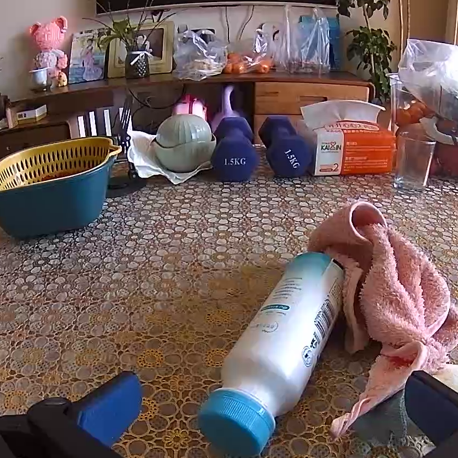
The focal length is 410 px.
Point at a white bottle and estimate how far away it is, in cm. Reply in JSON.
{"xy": [287, 331], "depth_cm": 24.1}
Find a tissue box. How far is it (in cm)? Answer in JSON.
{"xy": [352, 145], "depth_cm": 56.7}
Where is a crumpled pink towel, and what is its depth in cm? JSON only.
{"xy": [393, 290], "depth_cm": 26.0}
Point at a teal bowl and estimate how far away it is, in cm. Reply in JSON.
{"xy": [46, 183], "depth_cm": 36.8}
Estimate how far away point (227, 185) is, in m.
0.552
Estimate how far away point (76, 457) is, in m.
0.067
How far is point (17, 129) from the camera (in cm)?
153.9
